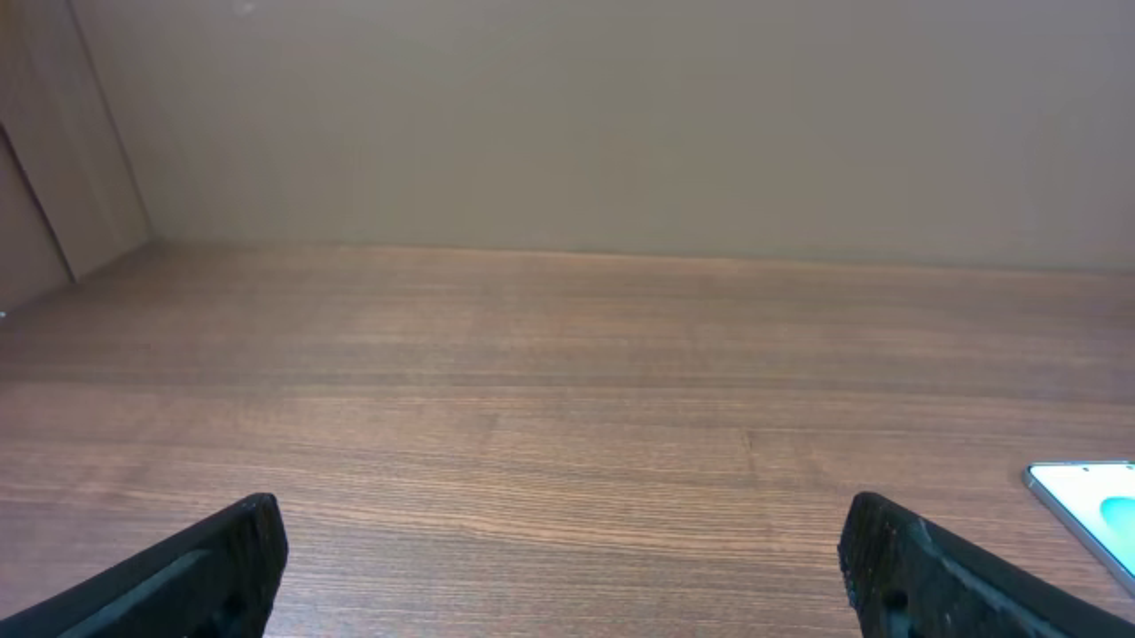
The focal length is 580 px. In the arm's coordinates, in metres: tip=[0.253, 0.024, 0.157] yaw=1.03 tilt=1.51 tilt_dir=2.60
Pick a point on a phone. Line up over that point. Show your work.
Phone: pixel (1086, 490)
Where the gripper would land: below the picture
Error right in the picture: about 0.295 m
Error up in the picture: about 0.170 m
Picture right, in the arm's axes = (cos(yaw), sin(yaw)) = (cos(1.03), sin(1.03)) = (0.515, 0.857)
Picture up, in the arm's axes = (-sin(yaw), cos(yaw)) = (-0.857, 0.515)
Move = error right * picture right + error up * picture up = 0.295 * (0.515, 0.857) + 0.170 * (-0.857, 0.515) = (0.006, 0.340) m
Target = tip + move = (0.253, 0.024) + (0.006, 0.340) = (0.259, 0.364) m
Distance to move = sqrt(0.006^2 + 0.340^2) = 0.340 m
Lined up before the move (within 0.02 m)? 0.340 >= 0.02, so no
